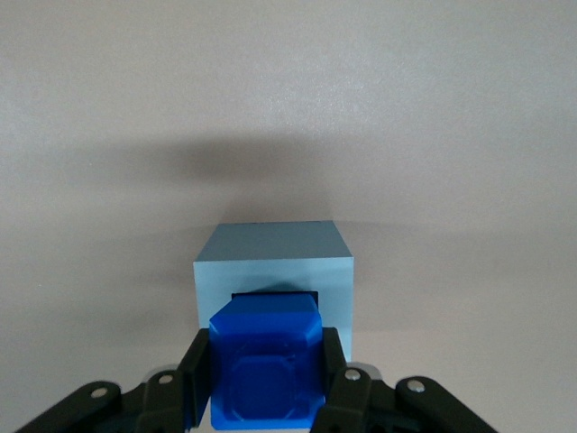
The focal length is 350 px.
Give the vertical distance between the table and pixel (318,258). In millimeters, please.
It's 78 mm up.

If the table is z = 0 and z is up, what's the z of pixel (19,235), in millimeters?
It's 0 mm up.

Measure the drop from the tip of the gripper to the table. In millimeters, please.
I'd estimate 123 mm.

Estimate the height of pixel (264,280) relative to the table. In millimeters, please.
It's 78 mm up.

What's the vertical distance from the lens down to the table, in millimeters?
It's 260 mm up.

